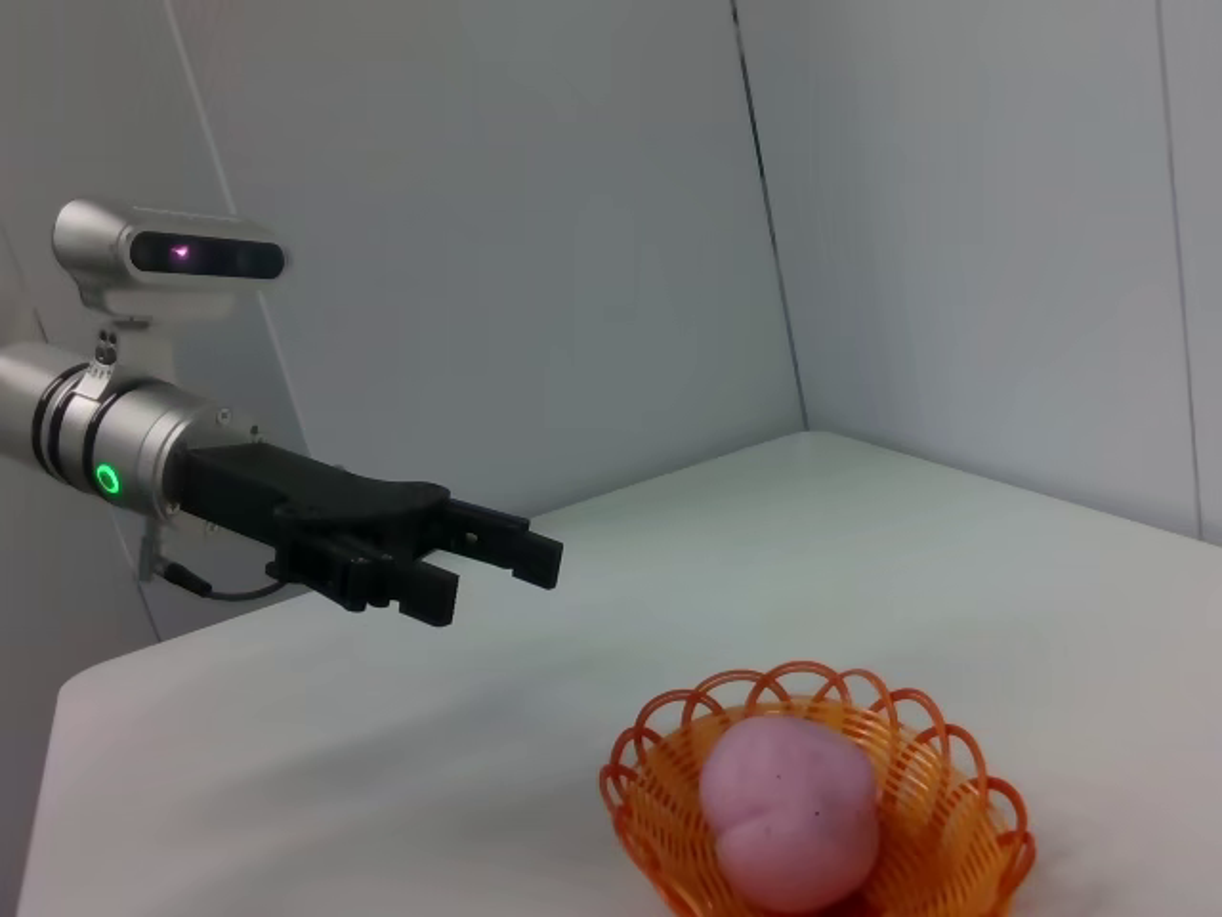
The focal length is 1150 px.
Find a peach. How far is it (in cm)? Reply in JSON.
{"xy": [787, 824], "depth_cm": 37.4}
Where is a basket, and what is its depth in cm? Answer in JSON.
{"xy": [955, 812], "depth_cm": 39.4}
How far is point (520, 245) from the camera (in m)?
0.87
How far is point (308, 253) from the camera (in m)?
0.82
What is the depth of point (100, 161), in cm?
107.2
